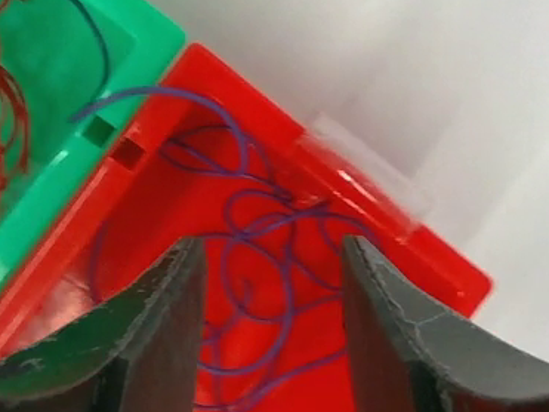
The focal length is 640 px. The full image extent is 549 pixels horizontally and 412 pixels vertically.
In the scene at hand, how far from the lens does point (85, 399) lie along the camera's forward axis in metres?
0.061

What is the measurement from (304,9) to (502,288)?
153 mm

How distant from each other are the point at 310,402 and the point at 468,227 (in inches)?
4.29

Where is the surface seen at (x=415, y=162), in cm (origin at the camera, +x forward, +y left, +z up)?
(27.1, -6.0, 1.9)

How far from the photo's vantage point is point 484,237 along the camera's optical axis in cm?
28.5

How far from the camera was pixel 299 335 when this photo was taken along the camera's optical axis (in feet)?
0.855

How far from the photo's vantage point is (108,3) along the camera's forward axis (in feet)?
0.534

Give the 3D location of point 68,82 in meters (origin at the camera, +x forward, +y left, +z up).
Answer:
(0.231, 0.075, 0.045)

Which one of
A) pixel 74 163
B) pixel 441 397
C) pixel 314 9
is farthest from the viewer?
pixel 314 9

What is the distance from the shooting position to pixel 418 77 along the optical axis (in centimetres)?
26.4

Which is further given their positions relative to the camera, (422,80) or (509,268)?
(509,268)

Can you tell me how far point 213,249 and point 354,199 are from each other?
0.089 meters

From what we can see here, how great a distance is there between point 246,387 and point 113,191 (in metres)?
0.127

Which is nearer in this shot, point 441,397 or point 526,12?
point 441,397

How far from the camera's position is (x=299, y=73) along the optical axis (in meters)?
0.254

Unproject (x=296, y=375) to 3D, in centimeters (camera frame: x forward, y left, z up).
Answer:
(24.5, -0.8, -6.4)

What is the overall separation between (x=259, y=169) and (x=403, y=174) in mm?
62

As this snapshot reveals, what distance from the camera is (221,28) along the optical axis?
24.5cm

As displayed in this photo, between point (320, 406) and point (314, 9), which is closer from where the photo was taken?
point (320, 406)

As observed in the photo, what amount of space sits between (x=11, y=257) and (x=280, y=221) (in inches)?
4.60

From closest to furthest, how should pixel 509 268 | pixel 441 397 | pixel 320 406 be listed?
pixel 441 397, pixel 320 406, pixel 509 268

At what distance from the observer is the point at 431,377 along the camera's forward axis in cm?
7.1

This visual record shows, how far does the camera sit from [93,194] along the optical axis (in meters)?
0.171
